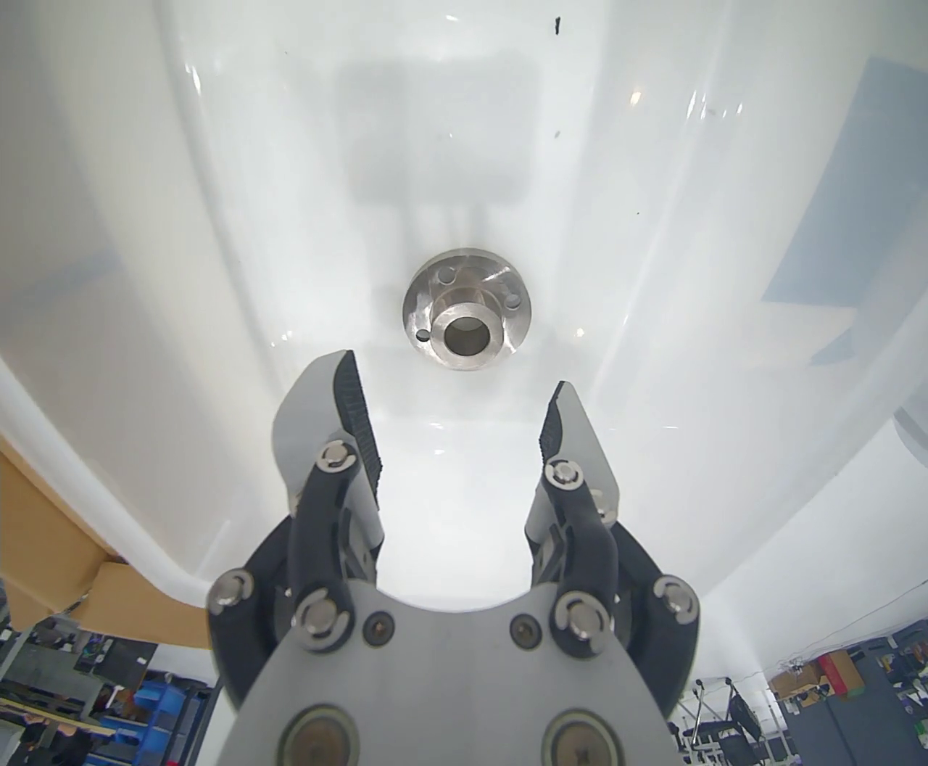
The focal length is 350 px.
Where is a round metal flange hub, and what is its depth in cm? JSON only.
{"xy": [465, 304], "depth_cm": 13.0}
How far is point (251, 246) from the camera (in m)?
0.141
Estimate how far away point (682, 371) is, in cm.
17.9
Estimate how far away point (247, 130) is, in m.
0.115
